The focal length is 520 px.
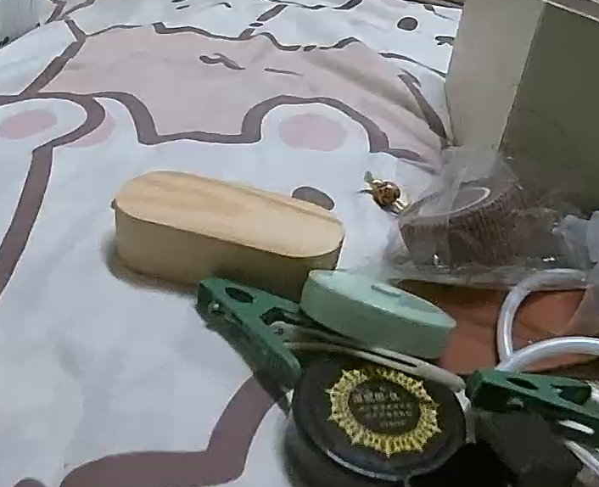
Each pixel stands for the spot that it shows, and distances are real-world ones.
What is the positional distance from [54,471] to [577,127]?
0.224 meters

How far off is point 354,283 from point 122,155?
165mm

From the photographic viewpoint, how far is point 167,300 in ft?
0.584

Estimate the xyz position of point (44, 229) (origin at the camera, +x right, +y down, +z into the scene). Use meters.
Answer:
(-0.108, -0.012, 0.204)

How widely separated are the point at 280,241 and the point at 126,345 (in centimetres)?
6.1

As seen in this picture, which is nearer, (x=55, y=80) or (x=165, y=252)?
(x=165, y=252)

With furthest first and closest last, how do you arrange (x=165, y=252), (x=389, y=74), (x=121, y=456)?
(x=389, y=74), (x=165, y=252), (x=121, y=456)

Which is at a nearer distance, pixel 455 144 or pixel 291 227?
pixel 291 227

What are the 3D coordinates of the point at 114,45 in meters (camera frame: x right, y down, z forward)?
(-0.162, -0.184, 0.420)

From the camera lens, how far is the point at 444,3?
0.780 m

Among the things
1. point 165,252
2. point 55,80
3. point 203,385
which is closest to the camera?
point 203,385

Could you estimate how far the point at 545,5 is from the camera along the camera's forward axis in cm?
17.2

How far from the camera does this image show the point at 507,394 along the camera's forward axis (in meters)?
0.131

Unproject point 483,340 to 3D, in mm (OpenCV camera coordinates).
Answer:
(64, 33, 173)

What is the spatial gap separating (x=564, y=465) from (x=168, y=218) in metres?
0.148

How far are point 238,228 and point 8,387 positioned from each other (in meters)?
0.092

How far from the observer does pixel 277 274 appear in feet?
0.575

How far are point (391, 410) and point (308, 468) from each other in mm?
27

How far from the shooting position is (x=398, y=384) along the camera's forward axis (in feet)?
0.457

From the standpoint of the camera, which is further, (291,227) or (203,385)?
(291,227)

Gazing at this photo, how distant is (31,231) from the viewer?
0.202 metres

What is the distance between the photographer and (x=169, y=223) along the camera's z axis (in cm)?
17.9

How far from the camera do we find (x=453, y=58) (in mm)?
394
